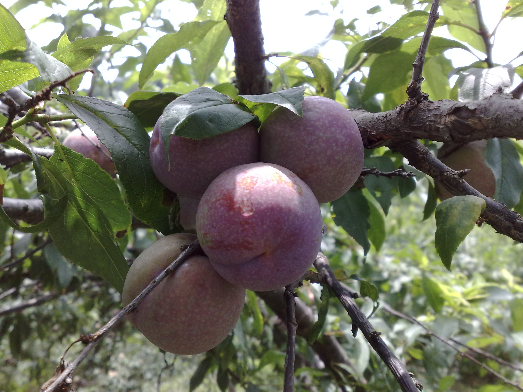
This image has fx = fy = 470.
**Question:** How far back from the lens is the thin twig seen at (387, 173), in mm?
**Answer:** 205

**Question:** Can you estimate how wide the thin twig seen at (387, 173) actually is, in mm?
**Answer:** 3

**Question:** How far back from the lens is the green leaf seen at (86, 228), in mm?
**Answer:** 211

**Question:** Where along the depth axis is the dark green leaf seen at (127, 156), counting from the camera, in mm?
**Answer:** 187

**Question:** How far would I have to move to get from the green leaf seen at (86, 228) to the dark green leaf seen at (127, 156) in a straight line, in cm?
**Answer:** 4.5

